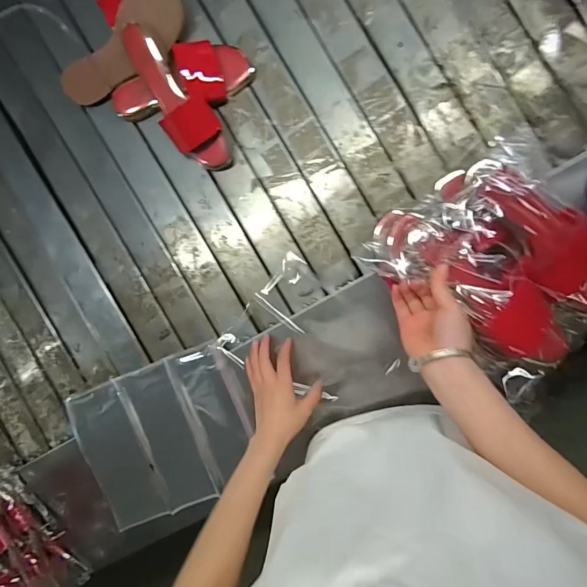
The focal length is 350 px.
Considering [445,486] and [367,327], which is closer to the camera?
[445,486]

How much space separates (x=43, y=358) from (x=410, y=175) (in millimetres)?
739

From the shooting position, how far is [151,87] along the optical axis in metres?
0.552

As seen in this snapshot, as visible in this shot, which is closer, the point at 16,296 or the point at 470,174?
the point at 470,174

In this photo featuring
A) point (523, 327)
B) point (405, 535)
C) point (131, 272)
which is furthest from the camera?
point (131, 272)

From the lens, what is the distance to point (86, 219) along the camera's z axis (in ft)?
2.069

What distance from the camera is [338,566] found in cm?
24.4

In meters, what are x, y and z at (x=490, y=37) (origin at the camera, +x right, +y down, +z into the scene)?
(0.305, -0.397, 0.548)

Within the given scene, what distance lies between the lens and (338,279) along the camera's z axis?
1.937 feet

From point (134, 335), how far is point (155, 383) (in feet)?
0.327

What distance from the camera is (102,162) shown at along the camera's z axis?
61.8 cm

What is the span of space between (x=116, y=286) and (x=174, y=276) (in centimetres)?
11.5

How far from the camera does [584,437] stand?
4.384 ft

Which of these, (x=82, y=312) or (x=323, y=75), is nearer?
(x=323, y=75)

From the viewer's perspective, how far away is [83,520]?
679mm

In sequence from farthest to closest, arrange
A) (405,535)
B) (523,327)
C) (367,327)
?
1. (367,327)
2. (523,327)
3. (405,535)

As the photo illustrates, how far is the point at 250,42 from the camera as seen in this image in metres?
0.575

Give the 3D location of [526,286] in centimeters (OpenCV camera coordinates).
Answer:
(27.6, -0.8, 42.1)

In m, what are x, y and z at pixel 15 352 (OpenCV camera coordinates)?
(-0.535, 0.113, 0.670)

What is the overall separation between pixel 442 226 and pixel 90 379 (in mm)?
639

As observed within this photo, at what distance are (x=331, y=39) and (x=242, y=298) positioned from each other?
0.447 meters

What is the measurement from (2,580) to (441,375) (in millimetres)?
729

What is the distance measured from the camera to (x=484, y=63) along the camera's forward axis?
55.4 cm
